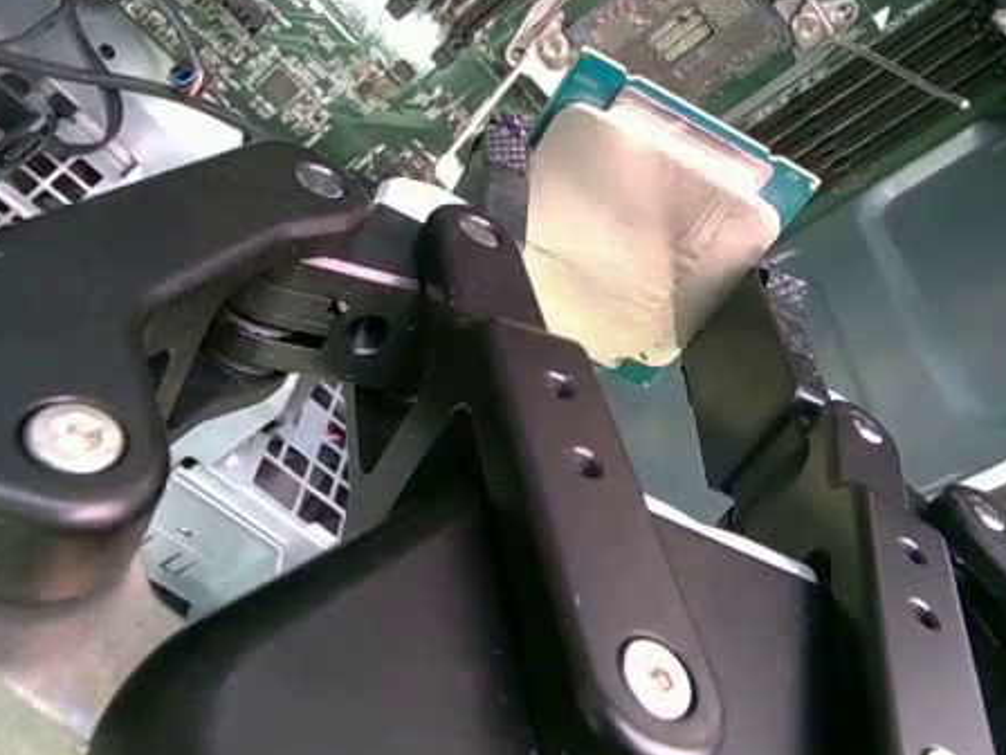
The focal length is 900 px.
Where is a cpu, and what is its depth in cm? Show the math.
Position in the image: (643, 234)
Opposite edges: (528, 162), (732, 284)
Size in the image = √((732 - 528)² + (284 - 162)²) = 238 px
Physical size ≈ 4.1 cm
Depth = focal length · physical size / size in the image = 900 · 4.1 / 238 = 15.5 cm
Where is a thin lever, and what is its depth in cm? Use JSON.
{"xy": [897, 68], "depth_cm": 30.2}
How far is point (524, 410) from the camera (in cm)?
8.0
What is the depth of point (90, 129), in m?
0.34
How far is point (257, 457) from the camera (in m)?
0.33
